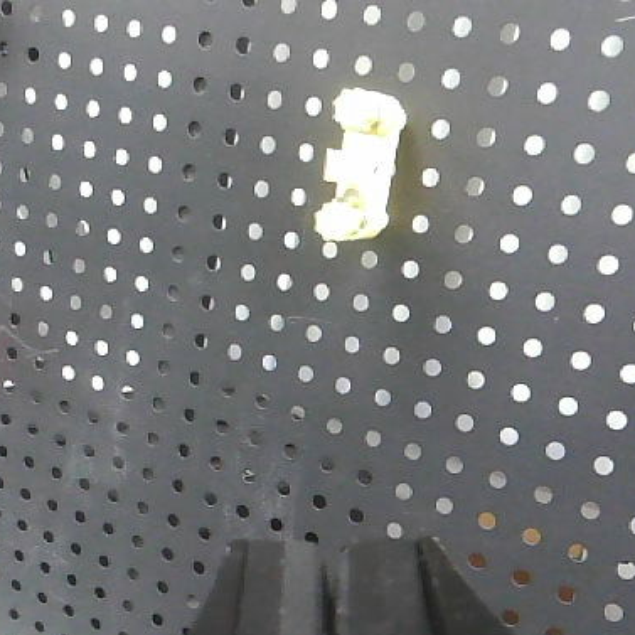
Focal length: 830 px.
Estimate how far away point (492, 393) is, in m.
0.291
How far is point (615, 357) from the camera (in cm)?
27.2
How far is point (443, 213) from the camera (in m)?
0.287
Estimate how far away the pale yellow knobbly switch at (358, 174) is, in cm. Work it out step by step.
True span ~ 5.0 cm
Opposite edges: (348, 239), (373, 91)
Span in the image = sqrt((373 - 348)**2 + (239 - 91)**2) = 150 px
Depth = focal length * true span / span in the image = 830 * 5.0 / 150 = 27.7 cm
